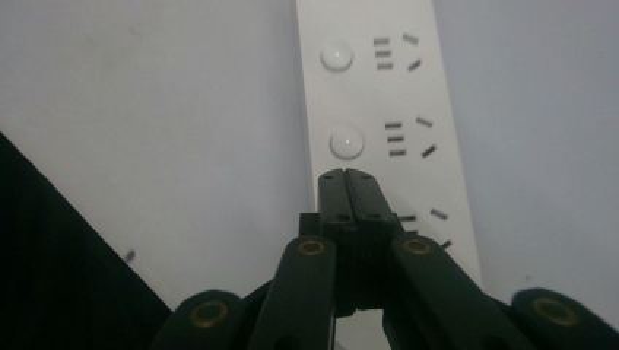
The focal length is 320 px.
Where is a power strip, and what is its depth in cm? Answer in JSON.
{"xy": [381, 130], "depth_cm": 14.1}
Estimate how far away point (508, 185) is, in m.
0.175
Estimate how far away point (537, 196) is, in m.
0.175
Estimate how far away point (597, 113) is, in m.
0.186
